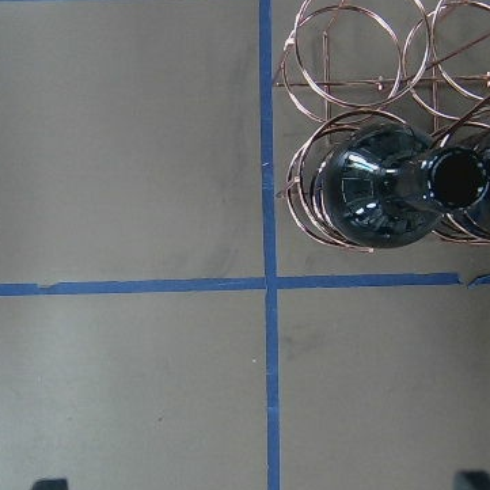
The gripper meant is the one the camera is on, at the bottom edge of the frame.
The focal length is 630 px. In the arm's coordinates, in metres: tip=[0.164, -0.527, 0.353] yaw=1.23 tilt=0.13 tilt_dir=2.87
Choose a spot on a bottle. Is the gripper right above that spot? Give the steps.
Bottle: pixel (384, 187)
Going straight down, the gripper lands at: (231, 343)
Error right in the image ≈ 0.075 m
Error up in the image ≈ 0.099 m
Image right, in the arm's axes = (cos(yaw), sin(yaw)) = (cos(1.23), sin(1.23)) = (0.334, 0.942)
Image up, in the arm's axes = (-sin(yaw), cos(yaw)) = (-0.942, 0.334)
Move = error right * image right + error up * image up = 0.075 * (0.334, 0.942) + 0.099 * (-0.942, 0.334) = (-0.068, 0.104) m
Goal = tip + move = (0.164, -0.527) + (-0.068, 0.104) = (0.096, -0.423) m
Distance to move = sqrt((-0.068)^2 + 0.104^2) = 0.124 m
Lined up (within 0.02 m)? 0.124 >= 0.02, so no
